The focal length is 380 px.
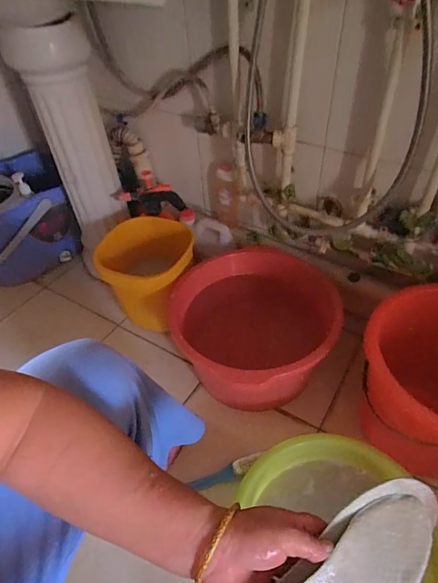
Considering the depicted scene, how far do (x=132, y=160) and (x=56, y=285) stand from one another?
17.98 inches

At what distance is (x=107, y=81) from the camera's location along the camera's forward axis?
3.483 feet

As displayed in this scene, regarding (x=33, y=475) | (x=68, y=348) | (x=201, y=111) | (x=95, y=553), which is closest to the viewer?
(x=33, y=475)

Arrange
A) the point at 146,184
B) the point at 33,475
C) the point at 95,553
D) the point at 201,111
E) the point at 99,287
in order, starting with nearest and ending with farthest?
the point at 33,475
the point at 95,553
the point at 201,111
the point at 146,184
the point at 99,287

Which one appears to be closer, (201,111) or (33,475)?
(33,475)

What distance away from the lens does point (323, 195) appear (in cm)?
84.8

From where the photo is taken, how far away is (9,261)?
3.961ft

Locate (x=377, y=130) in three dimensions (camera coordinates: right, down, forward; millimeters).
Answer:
(294, -296, 696)

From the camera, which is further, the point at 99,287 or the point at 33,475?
the point at 99,287

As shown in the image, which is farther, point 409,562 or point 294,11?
point 294,11

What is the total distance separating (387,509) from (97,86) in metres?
1.173

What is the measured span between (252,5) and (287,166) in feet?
0.937

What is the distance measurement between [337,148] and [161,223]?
1.501 feet

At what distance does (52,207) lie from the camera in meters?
1.124

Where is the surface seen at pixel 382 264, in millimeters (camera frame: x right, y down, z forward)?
(346, -56, 778)

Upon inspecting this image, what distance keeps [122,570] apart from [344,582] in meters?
0.503

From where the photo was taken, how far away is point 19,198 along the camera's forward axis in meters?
1.079

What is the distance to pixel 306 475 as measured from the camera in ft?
2.270

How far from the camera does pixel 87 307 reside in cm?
117.6

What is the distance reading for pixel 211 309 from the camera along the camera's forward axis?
960mm

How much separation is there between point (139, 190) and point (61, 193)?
26.0cm

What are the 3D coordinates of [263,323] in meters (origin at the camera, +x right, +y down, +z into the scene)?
(0.114, 0.082, 0.946)

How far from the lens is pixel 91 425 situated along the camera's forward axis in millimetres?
313
